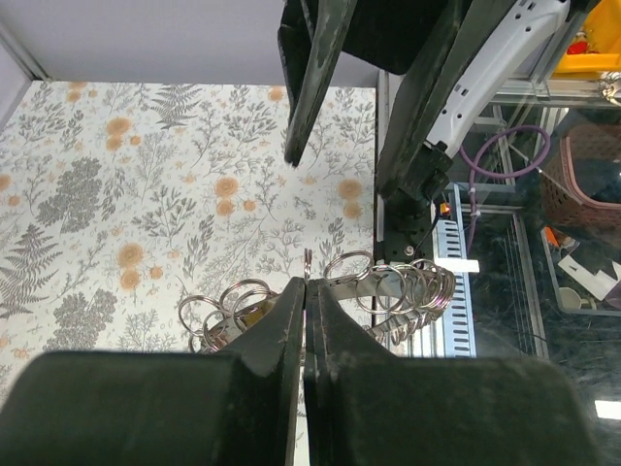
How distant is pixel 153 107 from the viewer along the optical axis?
2.362 ft

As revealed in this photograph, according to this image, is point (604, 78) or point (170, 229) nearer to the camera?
point (170, 229)

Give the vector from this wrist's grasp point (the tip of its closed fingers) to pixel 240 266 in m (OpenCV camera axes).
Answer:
(-0.103, 0.023, 0.406)

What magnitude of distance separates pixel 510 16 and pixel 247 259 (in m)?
0.444

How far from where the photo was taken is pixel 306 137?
0.118 meters

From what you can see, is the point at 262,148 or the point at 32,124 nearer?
the point at 262,148

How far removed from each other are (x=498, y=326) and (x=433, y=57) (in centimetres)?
46.9

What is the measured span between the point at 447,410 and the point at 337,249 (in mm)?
533

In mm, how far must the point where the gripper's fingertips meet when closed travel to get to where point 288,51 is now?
95

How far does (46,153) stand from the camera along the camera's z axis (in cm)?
67.6

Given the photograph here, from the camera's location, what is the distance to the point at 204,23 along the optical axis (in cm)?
68.7

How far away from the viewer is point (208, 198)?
2.017 ft

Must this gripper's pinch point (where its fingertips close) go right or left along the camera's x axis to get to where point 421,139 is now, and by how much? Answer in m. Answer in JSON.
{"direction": "right", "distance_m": 0.038}

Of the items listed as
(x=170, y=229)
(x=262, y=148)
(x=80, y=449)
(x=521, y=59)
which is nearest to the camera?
(x=80, y=449)

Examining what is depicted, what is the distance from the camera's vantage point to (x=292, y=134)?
0.117 meters

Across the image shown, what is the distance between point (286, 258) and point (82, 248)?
0.321 m

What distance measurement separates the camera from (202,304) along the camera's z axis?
0.531 m

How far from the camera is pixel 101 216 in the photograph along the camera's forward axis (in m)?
0.608

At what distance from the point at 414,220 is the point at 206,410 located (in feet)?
1.838

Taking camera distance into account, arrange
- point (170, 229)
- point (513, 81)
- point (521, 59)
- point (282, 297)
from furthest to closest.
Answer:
point (513, 81), point (170, 229), point (521, 59), point (282, 297)

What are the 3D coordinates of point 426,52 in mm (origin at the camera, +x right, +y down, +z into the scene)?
(38, -62, 126)

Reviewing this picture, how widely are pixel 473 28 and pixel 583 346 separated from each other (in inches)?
20.68

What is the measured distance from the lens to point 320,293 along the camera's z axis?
12.1 cm

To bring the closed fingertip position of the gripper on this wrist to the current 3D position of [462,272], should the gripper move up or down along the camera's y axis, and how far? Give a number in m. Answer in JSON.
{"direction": "down", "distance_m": 0.030}

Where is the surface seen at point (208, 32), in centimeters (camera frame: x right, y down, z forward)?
(-19.7, -38.6, 70.2)

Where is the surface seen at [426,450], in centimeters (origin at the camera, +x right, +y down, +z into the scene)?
(0.9, 1.6, 2.9)

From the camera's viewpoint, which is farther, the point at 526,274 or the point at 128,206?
the point at 128,206
